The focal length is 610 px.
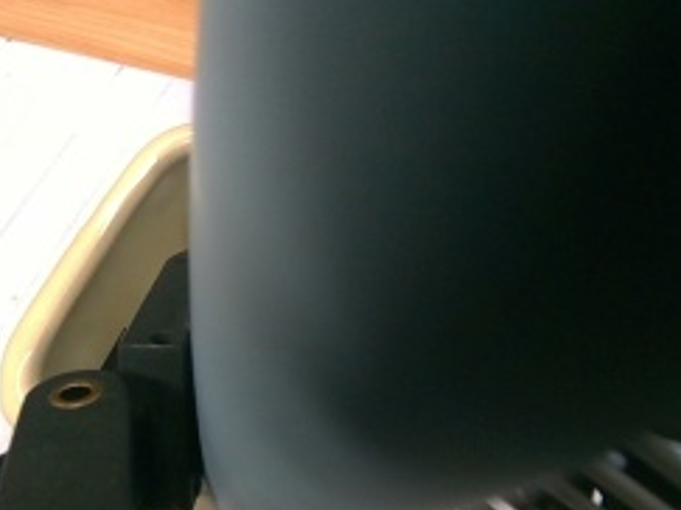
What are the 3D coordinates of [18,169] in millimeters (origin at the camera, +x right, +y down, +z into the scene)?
(-155, -41, 282)

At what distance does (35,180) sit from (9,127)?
1.64 inches

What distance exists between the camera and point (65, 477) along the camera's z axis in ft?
0.192

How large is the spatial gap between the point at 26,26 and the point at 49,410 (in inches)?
14.67

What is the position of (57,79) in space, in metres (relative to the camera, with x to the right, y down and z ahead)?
(-0.149, -0.092, 0.311)

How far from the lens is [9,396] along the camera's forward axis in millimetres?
98

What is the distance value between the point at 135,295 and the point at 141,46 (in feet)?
0.837

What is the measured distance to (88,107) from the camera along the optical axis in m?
0.299

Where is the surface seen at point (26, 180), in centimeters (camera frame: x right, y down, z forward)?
(-14.9, -3.5, 27.8)

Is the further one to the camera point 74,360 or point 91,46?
point 91,46

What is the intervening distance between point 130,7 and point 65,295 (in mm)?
301

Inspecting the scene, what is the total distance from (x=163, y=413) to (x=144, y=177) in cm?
7.4

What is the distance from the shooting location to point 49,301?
12.1cm

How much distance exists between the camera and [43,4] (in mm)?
375

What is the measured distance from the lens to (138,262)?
0.137 metres

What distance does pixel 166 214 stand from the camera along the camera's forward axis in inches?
5.63

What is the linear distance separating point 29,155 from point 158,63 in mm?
92

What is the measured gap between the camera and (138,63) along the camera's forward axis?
1.113ft

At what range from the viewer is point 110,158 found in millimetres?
281
